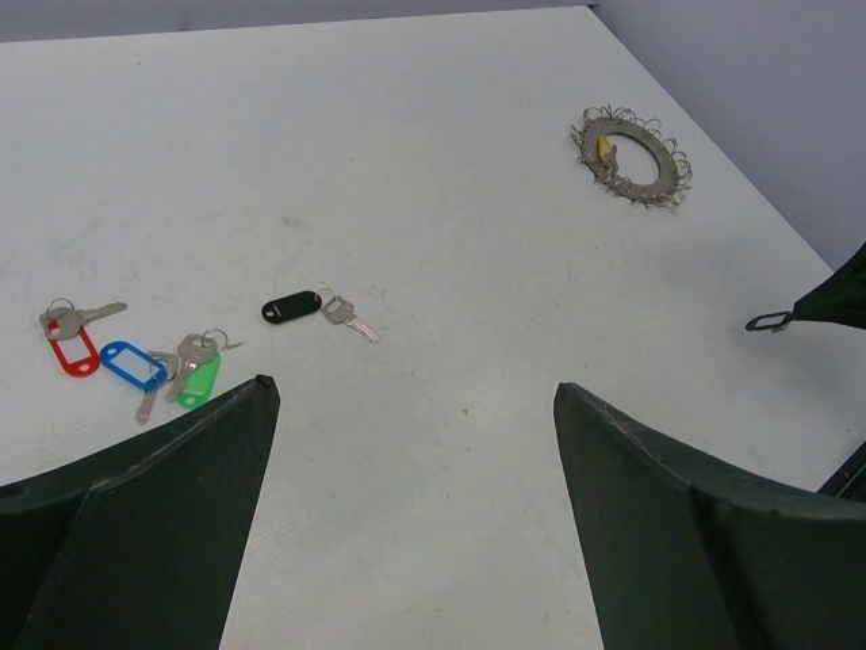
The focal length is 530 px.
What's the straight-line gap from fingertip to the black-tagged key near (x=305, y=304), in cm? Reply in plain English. From the fingertips, the distance to the black-tagged key near (x=305, y=304) comes to 29.6 cm.
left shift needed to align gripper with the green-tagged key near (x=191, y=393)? Yes
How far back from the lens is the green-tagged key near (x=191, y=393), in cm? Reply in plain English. The z-distance from the camera to the green-tagged key near (x=191, y=393) is 36.9 cm.
